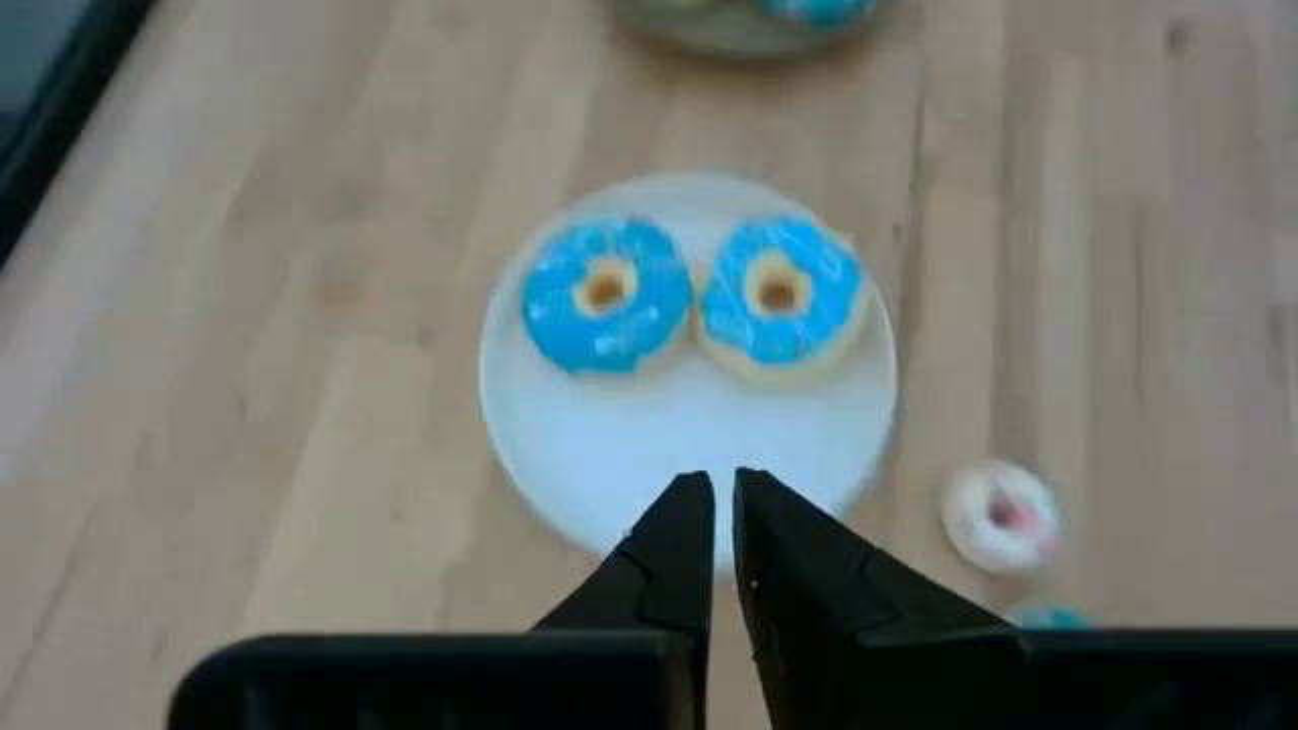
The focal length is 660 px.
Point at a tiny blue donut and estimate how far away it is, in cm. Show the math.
Location: (605, 286)
Endpoints: (522, 296), (692, 296)
Size in the image = 692 - 522 = 170 px
True size: about 8.1 cm
Depth = focal length * true size / size in the image = 660 * 8.1 / 170 = 31.4 cm
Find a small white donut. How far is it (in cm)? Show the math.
Location: (1002, 507)
Endpoints: (944, 517), (1059, 517)
Size in the image = 1059 - 944 = 115 px
True size: about 4.9 cm
Depth = focal length * true size / size in the image = 660 * 4.9 / 115 = 28.1 cm
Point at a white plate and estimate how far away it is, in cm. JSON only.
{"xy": [597, 439], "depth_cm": 31.7}
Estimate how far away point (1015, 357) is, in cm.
33.4
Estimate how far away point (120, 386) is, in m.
0.34
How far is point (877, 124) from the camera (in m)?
0.38
